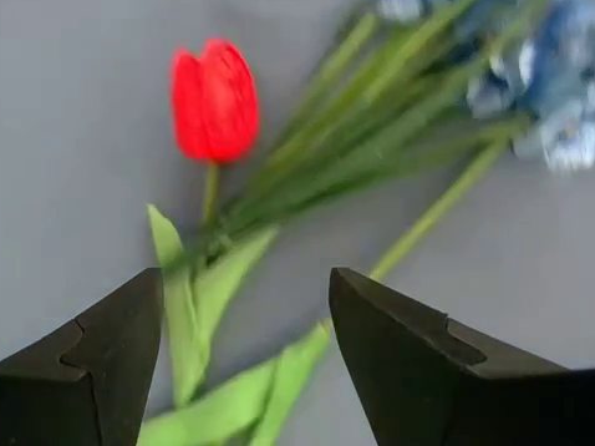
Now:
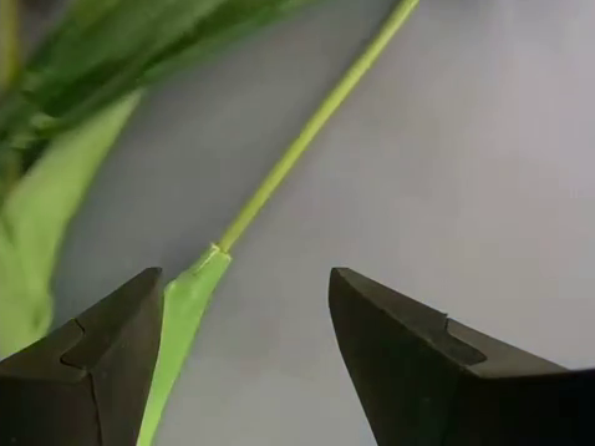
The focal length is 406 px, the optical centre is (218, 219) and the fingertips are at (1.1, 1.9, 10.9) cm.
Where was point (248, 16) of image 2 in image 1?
[368, 178]
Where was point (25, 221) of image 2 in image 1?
[204, 296]
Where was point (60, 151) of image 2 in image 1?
[229, 255]
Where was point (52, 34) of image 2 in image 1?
[237, 194]
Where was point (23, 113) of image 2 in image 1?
[214, 235]
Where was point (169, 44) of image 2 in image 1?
[306, 199]
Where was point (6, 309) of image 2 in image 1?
[188, 351]
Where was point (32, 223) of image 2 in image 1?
[209, 298]
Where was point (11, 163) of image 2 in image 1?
[204, 266]
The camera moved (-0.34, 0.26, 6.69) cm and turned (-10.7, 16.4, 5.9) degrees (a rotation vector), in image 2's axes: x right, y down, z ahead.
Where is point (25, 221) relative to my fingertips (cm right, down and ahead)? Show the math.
Same point in image 1: (204, 296)
Lens distortion: small
With the camera's turn undone = (204, 296) rotated by (10.7, -16.4, -5.9) degrees = (89, 228)
Disparity in x = 89 − 25 = 64 px
Pixels from centre = 89 − 218 = -129 px
Depth = (focal length × move right − pixels from centre × move ahead) / disparity = (406 × (-0.34) − (-129) × 6.69) / 64 = (-138.04 − (-863.01)) / 64 = 724.97 / 64 = 11.3 cm
Right of the camera = (x − centre x) × depth / focal length = (25 − 218) × 11.3 / 406 = -5.4 cm
Down from the camera = (y − centre y) × depth / focal length = (221 − 219) × 11.3 / 406 = 0.1 cm
Offset = (right, down, depth) − fingertips = (-5.4, 0.1, 11.3) − (1.1, 1.9, 10.9) = (-6.5, -1.8, 0.4) cm
If I closed now, would that point be between the fingertips? no
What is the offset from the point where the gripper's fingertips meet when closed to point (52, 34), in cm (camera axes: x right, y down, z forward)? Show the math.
Same point in image 1: (237, 194)
Lens distortion: small
With the camera's turn undone = (237, 194) rotated by (10.7, -16.4, -5.9) degrees = (110, 118)
Disparity in y = 118 − 34 = 84 px
Pixels from centre = 118 − 219 = -101 px
Depth = (focal length × move down − pixels from centre × move ahead) / disparity = (406 × 0.26 − (-101) × 6.69) / 84 = (105.56 − (-675.69)) / 84 = 781.25 / 84 = 9.3 cm
Right of the camera = (x − centre x) × depth / focal length = (52 − 218) × 9.3 / 406 = -3.8 cm
Down from the camera = (y − centre y) × depth / focal length = (34 − 219) × 9.3 / 406 = -4.2 cm
Offset = (right, down, depth) − fingertips = (-3.8, -4.2, 9.3) − (1.1, 1.9, 10.9) = (-4.9, -6.1, -1.6) cm
If I closed now, would that point be between the fingertips? no
